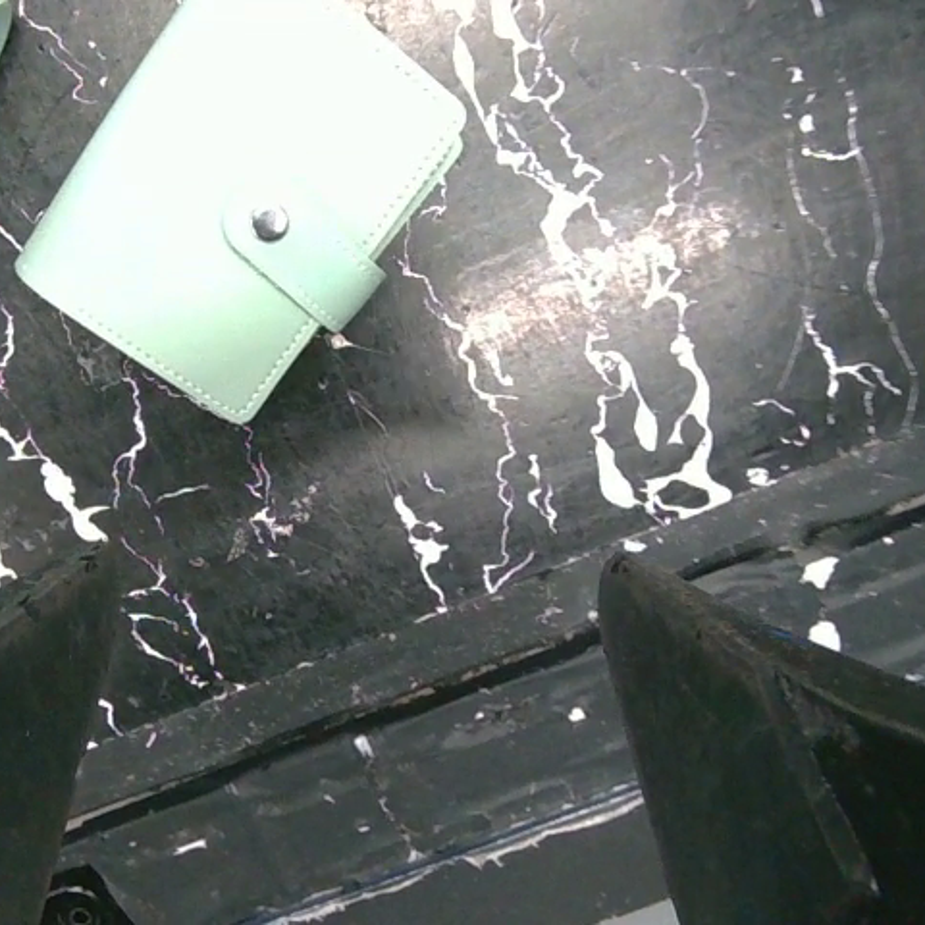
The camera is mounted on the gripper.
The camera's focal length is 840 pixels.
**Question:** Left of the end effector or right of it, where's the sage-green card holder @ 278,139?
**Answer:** Left

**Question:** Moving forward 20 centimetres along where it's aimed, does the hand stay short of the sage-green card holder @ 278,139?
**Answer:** No

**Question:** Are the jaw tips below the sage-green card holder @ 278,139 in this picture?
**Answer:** Yes

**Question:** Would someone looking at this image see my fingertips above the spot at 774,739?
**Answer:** Yes

